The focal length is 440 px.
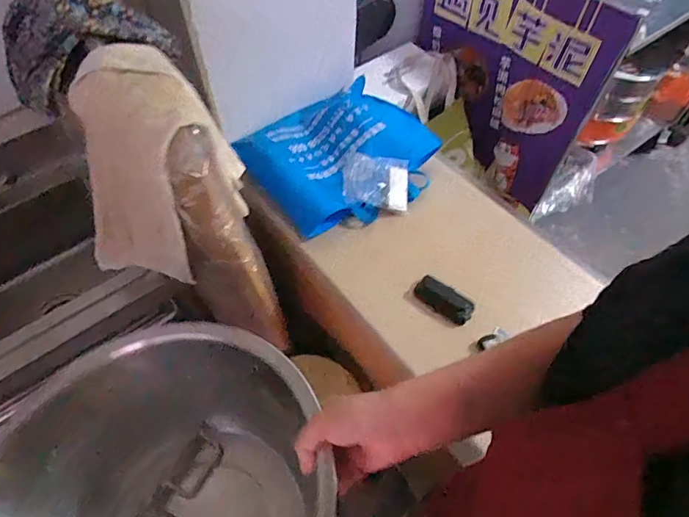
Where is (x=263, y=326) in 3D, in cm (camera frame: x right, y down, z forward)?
(-18.8, 15.7, 101.0)

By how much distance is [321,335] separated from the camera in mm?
1068

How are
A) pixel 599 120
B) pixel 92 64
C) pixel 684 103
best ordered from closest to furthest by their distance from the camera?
1. pixel 92 64
2. pixel 599 120
3. pixel 684 103

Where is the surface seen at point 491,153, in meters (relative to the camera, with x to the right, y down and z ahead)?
(0.525, -0.379, 1.611)

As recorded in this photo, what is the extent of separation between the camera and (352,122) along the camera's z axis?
104.6cm

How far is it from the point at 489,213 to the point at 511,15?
27.58 inches

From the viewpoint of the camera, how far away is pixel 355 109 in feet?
3.457

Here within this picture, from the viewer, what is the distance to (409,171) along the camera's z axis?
3.315 feet

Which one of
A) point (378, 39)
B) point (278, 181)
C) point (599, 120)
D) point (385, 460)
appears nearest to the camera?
point (385, 460)

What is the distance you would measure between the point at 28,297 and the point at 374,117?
0.961 m

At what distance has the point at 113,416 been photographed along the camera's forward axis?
0.554 meters

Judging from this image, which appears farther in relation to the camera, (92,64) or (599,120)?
(599,120)

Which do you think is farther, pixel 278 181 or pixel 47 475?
pixel 278 181

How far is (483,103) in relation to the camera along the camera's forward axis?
1508 mm

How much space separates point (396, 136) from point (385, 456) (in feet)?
2.532

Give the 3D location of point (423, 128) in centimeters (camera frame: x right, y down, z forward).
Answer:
(18.1, -30.1, 103.0)

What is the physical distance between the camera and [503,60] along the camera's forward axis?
138.8 centimetres

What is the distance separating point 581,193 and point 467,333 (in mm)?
1252

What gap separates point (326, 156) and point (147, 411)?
681mm

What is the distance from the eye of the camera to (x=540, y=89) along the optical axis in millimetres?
1371

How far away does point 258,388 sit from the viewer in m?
0.597

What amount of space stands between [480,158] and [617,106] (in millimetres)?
620
